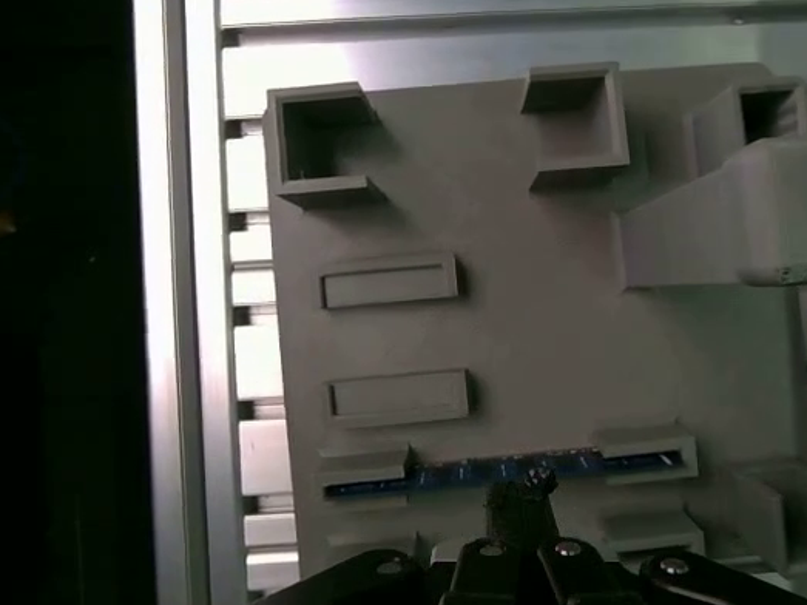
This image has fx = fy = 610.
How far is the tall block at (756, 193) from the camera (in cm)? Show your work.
Physical span: about 2.8 cm
Edges: (753, 144), (763, 284)
Span in the image = sqrt((763 - 753)^2 + (284 - 144)^2) = 140 px
Depth = focal length * physical span / span in the image = 610 * 2.8 / 140 = 12.2 cm
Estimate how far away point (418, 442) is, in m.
0.250
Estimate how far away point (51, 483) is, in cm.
104.1
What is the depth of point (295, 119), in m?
0.229
